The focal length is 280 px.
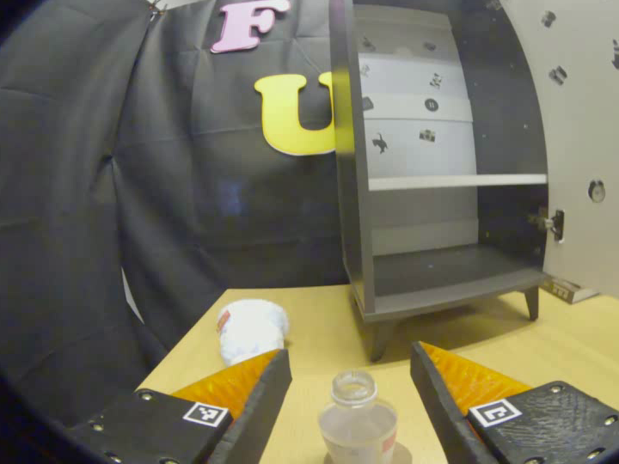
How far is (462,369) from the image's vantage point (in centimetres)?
10.4

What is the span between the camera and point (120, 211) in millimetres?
777

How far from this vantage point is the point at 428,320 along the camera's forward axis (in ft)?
1.776

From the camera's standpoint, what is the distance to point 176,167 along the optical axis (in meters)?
0.788

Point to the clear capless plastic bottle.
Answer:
[358, 436]

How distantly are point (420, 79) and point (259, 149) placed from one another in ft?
1.707

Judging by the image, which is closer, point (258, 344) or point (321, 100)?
point (258, 344)

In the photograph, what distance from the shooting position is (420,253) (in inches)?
24.67

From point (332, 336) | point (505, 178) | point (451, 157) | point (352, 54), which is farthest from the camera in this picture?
point (451, 157)

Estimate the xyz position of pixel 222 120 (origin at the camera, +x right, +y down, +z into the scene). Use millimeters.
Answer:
(-289, -390, 777)

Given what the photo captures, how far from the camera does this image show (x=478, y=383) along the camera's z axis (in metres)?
0.088

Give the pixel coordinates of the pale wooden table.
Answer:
[600, 351]

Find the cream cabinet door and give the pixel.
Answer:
[618,141]

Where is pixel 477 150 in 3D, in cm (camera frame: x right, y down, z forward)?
(44.4, -24.5, 60.4)

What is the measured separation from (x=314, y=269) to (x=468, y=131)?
64.2 cm

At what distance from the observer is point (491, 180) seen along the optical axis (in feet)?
1.179

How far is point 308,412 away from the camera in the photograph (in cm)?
33.2

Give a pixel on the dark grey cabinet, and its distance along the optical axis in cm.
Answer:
(352, 159), 36.4 cm

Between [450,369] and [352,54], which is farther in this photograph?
[352,54]

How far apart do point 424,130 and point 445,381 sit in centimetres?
67.7

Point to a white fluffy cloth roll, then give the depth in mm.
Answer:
(250, 327), 436 mm

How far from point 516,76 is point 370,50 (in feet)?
1.311
